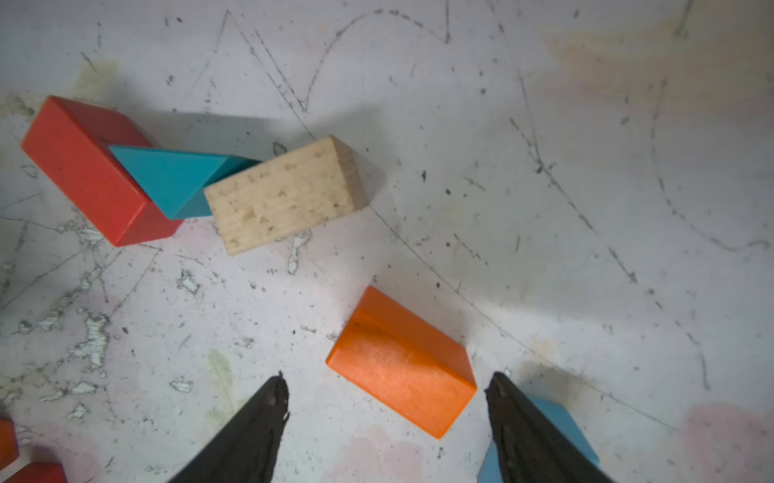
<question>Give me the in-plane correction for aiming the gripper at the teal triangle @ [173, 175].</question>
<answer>0.089 meters left, 0.059 meters up</answer>
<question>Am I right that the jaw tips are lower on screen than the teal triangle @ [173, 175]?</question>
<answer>yes</answer>
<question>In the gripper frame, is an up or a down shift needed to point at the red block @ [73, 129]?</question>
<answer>up</answer>
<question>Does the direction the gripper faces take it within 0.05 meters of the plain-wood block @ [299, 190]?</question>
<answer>no</answer>
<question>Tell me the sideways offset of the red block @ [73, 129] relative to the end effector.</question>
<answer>0.134 meters left</answer>
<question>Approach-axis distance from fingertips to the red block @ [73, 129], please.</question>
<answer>0.059 meters</answer>
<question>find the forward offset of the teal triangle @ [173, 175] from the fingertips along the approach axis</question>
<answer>0.049 meters</answer>
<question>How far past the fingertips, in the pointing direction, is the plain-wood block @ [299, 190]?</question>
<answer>0.042 meters</answer>
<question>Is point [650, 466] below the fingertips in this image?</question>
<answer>yes</answer>
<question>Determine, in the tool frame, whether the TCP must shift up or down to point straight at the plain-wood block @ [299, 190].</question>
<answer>up</answer>
